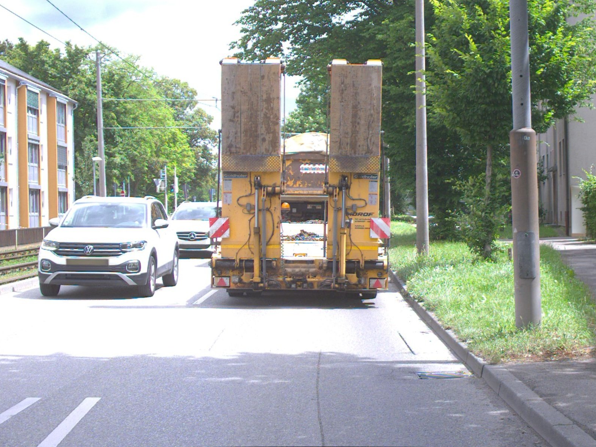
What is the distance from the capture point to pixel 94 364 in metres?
11.7

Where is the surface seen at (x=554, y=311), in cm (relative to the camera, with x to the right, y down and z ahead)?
(283, 97, 1412)

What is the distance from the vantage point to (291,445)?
8064 millimetres

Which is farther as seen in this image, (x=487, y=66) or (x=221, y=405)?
(x=487, y=66)

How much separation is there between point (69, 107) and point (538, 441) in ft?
228

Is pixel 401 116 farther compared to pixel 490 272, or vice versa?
pixel 401 116

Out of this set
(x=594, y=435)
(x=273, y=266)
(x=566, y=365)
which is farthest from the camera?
(x=273, y=266)

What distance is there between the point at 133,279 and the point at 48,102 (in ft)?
172

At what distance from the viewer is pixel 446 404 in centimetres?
973

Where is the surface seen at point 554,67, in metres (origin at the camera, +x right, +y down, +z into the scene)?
(4.88, -2.95, 24.22)

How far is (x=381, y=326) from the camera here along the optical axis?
1576 cm

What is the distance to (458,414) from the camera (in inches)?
369

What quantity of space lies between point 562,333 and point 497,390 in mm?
1920

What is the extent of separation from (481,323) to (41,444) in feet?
21.5

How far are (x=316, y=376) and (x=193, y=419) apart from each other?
239 cm

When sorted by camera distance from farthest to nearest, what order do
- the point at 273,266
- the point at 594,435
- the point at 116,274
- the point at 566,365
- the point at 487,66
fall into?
the point at 487,66 → the point at 116,274 → the point at 273,266 → the point at 566,365 → the point at 594,435

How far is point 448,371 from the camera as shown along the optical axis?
38.1ft

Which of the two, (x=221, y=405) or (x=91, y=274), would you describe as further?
(x=91, y=274)

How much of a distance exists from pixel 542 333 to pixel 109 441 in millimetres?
5133

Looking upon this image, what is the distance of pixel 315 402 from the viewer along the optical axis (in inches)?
385

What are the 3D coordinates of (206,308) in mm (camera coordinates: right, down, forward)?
(-1286, 1183, 17935)

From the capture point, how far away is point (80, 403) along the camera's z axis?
31.1 feet

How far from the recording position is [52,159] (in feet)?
231
